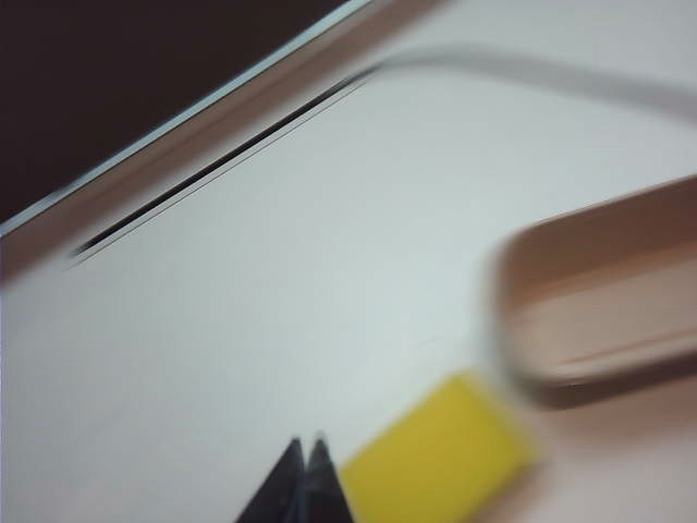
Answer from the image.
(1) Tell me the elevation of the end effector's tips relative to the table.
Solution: To bring its tips level with the table, the hand must descend 236 mm.
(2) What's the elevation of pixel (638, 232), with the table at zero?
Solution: Pixel (638, 232) is 20 mm above the table.
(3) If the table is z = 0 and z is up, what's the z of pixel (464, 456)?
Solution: Relative to the table, the height of pixel (464, 456) is 27 mm.
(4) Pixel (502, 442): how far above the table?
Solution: Pixel (502, 442) is 26 mm above the table.
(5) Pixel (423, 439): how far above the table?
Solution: Relative to the table, the height of pixel (423, 439) is 28 mm.
